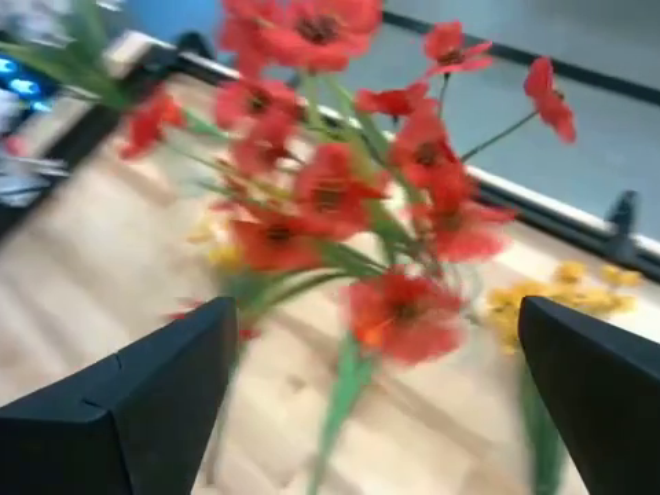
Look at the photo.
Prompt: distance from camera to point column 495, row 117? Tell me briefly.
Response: Looks like 1572 mm.

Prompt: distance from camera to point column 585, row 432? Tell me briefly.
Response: Looks like 82 mm.

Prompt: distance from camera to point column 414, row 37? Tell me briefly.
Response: Looks like 1845 mm.

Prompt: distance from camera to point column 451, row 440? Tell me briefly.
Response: Looks like 400 mm.

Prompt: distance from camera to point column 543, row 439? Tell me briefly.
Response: Looks like 366 mm.

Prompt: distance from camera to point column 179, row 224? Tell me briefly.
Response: Looks like 605 mm.

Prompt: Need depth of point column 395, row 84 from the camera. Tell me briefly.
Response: Around 1747 mm.

